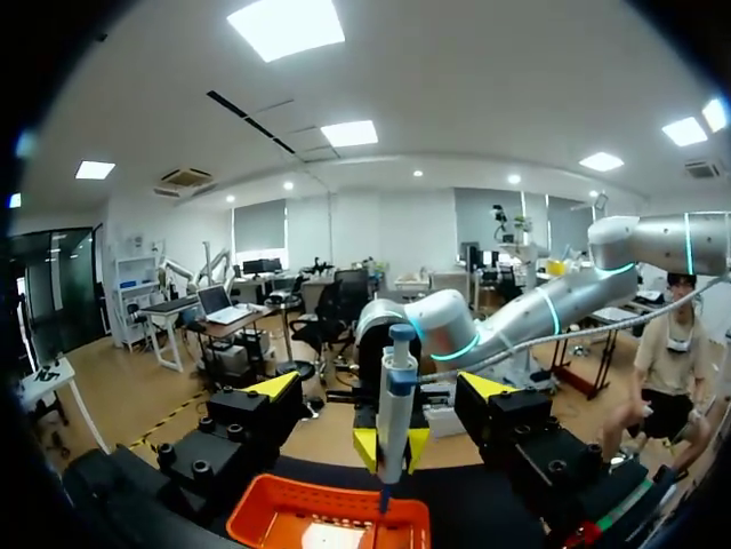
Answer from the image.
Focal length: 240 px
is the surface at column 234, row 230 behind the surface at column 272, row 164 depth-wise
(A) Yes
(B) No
A
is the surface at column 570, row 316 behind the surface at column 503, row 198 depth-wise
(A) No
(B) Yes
A
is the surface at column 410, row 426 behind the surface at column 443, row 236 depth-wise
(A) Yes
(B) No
B
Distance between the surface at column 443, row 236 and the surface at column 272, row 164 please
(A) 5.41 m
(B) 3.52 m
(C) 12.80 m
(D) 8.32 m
B
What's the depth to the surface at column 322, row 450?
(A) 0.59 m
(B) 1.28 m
B
